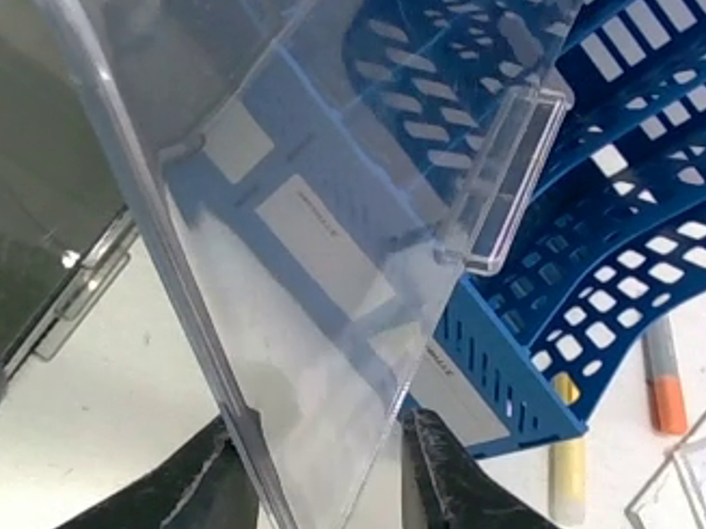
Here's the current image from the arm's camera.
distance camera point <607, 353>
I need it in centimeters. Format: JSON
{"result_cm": 49.0}

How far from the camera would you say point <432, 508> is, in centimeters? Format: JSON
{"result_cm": 9.5}

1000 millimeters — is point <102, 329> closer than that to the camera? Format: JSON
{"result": true}

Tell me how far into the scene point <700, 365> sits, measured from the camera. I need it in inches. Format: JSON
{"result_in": 28.0}

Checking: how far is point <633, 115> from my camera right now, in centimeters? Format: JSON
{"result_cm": 46.6}

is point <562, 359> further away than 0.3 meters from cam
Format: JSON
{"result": true}

